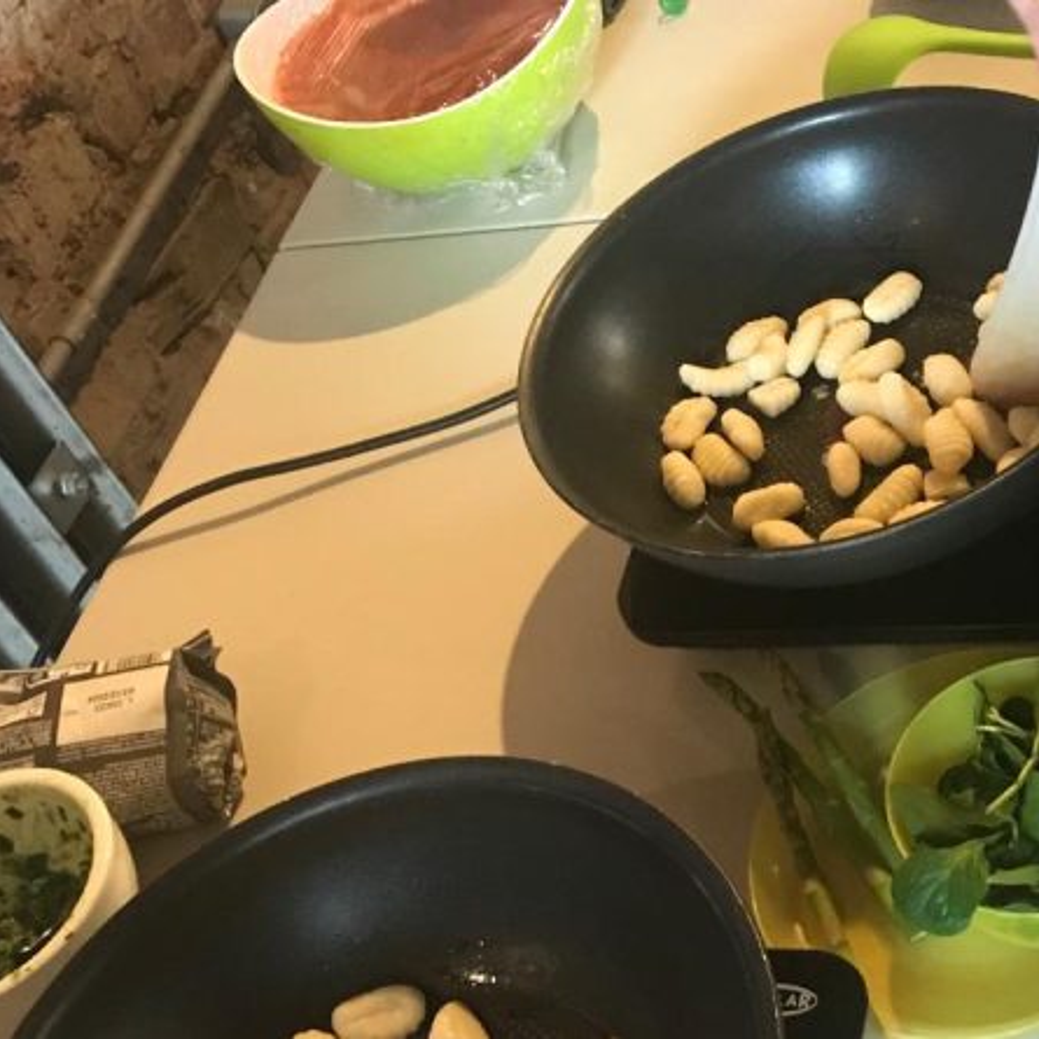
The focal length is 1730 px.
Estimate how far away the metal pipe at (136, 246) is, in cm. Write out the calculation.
Endpoints: (235, 77), (52, 385)
True size ≈ 29.0 cm
Size in the image = sqrt((235 - 52)^2 + (385 - 77)^2) = 358 px
Depth = focal length * true size / size in the image = 1730 * 29.0 / 358 = 140.1 cm
